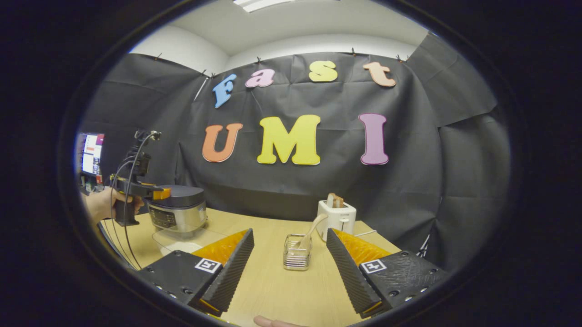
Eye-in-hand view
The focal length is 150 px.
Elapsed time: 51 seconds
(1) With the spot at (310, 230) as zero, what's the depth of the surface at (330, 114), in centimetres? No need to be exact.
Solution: ~32 cm
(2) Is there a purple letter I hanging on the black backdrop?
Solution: Yes, a purple letter I hangs on the black backdrop.
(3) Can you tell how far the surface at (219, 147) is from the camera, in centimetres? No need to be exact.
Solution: ~90 cm
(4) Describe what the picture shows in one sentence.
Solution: A fisheye view shows two gripper fingers over a wooden table with a white toaster, a metal rack and a rounded appliance, in front of a black backdrop with colorful letters.
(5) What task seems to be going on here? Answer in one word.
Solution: Toasting
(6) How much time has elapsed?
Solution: The elapsed time is 51 seconds.
